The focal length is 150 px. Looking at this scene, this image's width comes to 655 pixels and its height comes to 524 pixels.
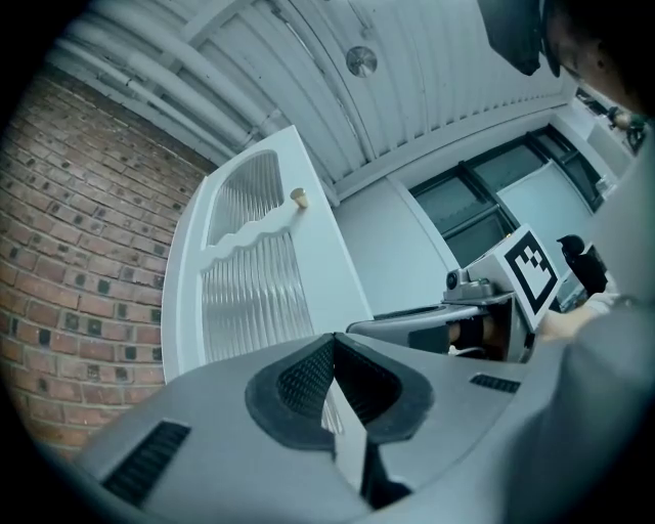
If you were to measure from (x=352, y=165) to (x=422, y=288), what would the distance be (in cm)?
142.2

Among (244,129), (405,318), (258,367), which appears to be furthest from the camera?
(244,129)

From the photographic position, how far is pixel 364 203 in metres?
1.56

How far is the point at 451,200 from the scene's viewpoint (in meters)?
1.51

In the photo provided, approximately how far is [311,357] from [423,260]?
1.33m

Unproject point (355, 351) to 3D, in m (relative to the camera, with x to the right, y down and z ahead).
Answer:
(0.015, 0.052, 0.080)

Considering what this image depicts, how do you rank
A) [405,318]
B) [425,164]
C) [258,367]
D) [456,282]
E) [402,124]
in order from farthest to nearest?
[425,164] > [402,124] > [456,282] > [405,318] > [258,367]

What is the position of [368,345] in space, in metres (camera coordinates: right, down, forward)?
(0.023, 0.051, 0.083)

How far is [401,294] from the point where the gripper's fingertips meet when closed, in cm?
122.1

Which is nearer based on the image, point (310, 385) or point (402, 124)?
point (310, 385)

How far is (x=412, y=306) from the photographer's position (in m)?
1.10

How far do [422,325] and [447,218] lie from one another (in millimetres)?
1986

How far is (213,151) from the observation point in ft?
2.38

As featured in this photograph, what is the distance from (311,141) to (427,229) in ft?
4.24

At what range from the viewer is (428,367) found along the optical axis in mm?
55

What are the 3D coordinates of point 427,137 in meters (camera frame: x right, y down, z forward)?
(1.077, -1.357, 1.275)

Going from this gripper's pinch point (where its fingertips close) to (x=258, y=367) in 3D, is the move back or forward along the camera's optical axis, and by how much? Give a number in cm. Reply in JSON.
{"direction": "back", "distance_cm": 5.0}

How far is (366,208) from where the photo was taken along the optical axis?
1535 millimetres

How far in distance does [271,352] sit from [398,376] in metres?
0.07

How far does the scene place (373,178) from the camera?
59.42 inches

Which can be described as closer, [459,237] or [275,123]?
[275,123]

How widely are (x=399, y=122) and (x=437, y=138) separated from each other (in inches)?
19.51

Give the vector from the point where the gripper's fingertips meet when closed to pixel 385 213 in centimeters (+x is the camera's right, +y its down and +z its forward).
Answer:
(53.1, -50.7, 131.4)

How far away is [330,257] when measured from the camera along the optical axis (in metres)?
0.16

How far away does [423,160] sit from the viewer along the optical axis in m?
1.35

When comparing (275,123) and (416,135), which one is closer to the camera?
(275,123)

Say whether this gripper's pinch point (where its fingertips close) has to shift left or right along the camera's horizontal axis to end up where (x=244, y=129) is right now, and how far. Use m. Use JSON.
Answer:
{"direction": "left", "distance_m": 0.518}
